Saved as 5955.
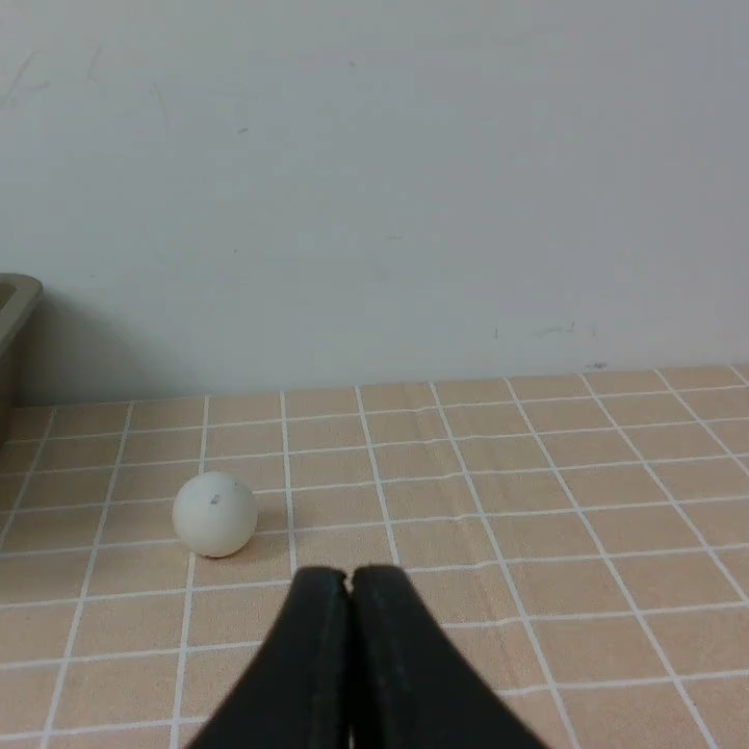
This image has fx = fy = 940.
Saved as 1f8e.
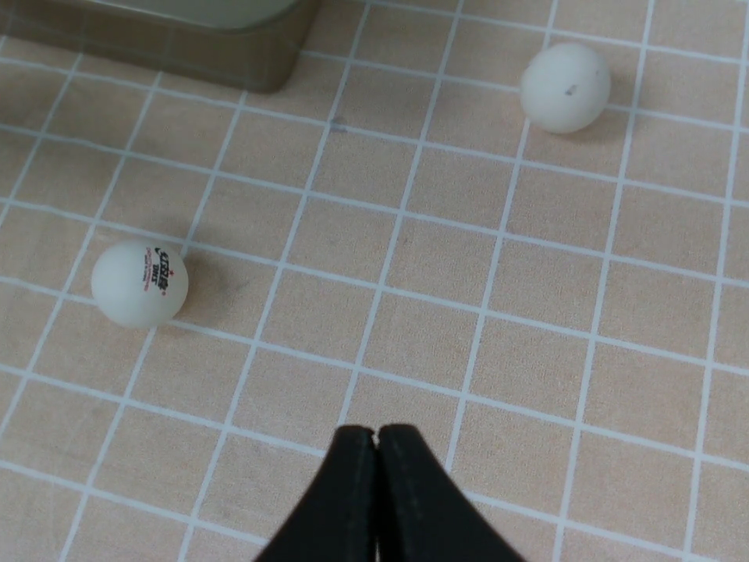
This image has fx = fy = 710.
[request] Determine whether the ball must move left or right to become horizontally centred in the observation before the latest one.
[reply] right
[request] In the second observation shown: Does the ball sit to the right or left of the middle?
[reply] right
